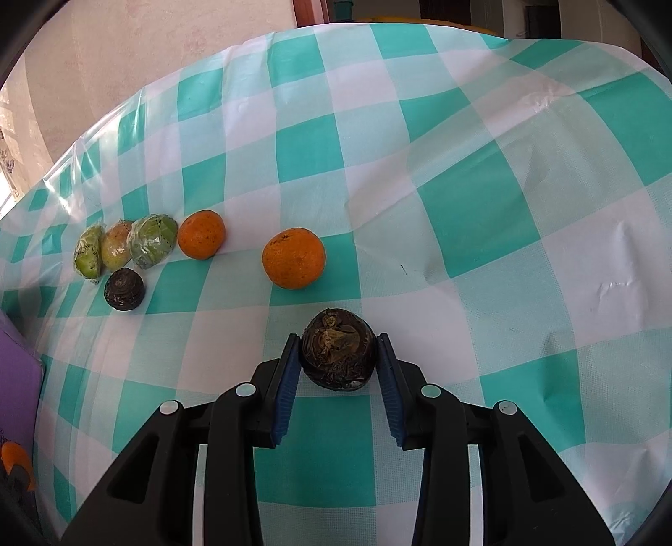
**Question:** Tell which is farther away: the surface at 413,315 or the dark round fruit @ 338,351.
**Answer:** The surface at 413,315

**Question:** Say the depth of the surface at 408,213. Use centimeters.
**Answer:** 14.9 cm

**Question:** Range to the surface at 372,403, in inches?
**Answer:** 4.5 in

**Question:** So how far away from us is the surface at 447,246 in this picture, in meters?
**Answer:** 0.132 m

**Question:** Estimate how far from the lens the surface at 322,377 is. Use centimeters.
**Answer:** 10.8 cm

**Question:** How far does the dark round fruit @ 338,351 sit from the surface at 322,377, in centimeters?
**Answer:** 1.4 cm

